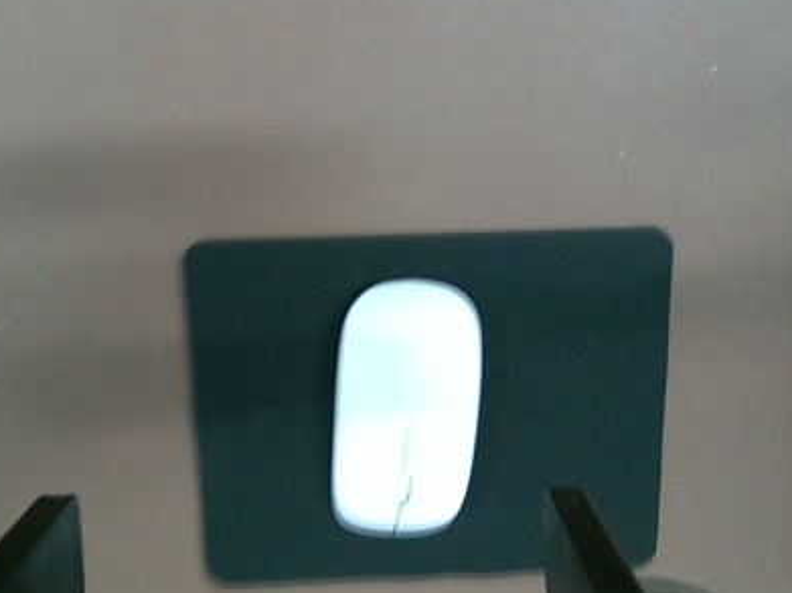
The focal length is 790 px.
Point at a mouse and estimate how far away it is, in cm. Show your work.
Position in the image: (408, 391)
Opposite edges: (400, 536), (413, 277)
Size in pixels = sqrt((413 - 400)^2 + (536 - 277)^2) = 259 px
Real size: about 11.5 cm
Depth = focal length * real size / size in pixels = 790 * 11.5 / 259 = 35.1 cm
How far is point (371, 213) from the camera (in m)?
0.327
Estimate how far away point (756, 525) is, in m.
0.359
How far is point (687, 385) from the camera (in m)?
0.346
